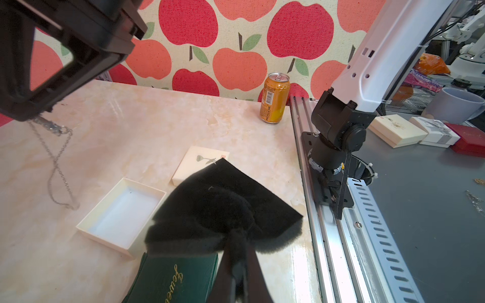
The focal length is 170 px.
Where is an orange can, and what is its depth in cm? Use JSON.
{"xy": [276, 83], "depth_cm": 40.9}
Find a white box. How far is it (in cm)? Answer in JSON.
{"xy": [117, 223], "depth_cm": 26.6}
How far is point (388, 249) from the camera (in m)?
0.263
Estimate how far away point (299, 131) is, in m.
0.468
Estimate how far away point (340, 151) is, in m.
0.317
